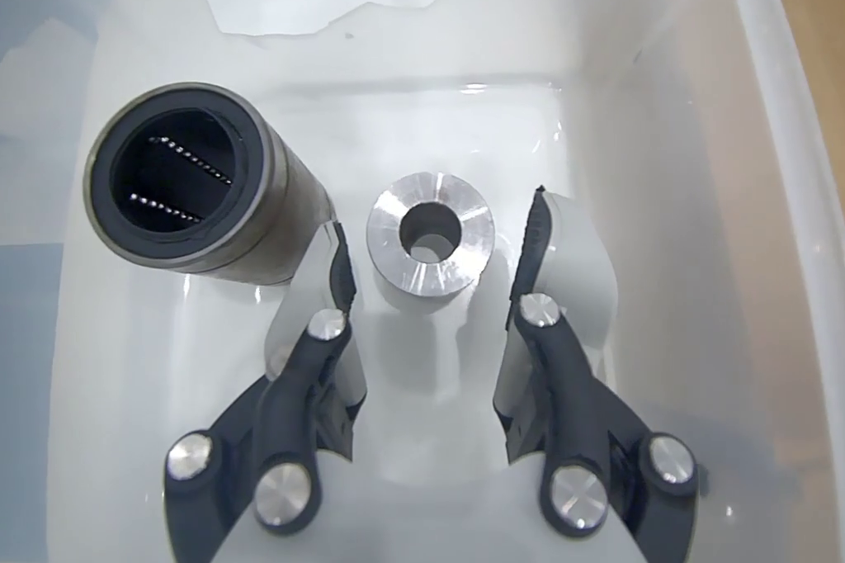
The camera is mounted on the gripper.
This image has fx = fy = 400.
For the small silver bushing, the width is 38 mm.
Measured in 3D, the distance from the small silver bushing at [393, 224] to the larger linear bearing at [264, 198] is 36 mm.
